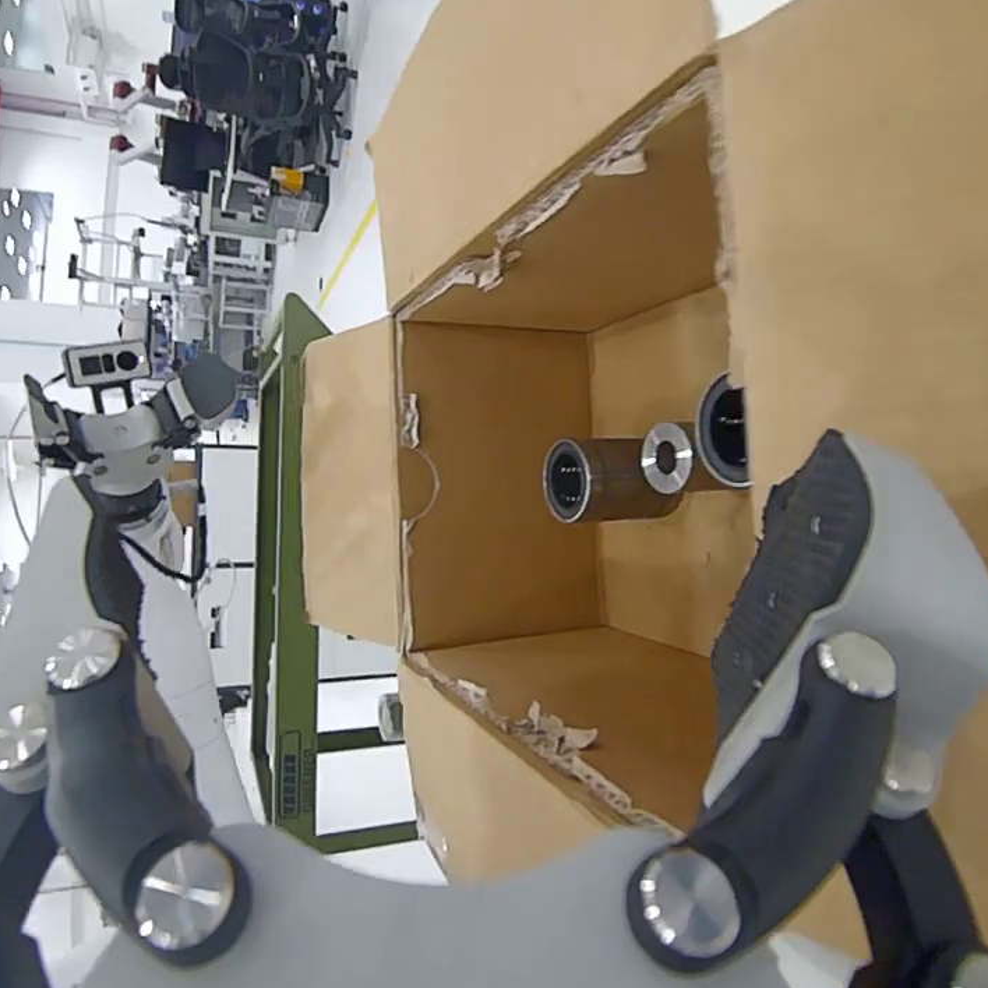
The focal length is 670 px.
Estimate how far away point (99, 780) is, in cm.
6.7
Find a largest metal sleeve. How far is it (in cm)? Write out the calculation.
Pixel: (595, 480)
Opposite edges: (611, 438), (611, 519)
Span in the image = 519 - 438 = 81 px
Actual span ~ 4.8 cm
Distance = focal length * actual span / span in the image = 670 * 4.8 / 81 = 39.7 cm
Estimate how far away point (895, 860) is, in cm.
7.3
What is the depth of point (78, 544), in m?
0.10
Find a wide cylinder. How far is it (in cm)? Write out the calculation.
Pixel: (719, 423)
Opposite edges: (716, 379), (723, 485)
Span in the image = sqrt((723 - 716)**2 + (485 - 379)**2) = 106 px
Actual span ~ 4.7 cm
Distance = focal length * actual span / span in the image = 670 * 4.7 / 106 = 29.7 cm
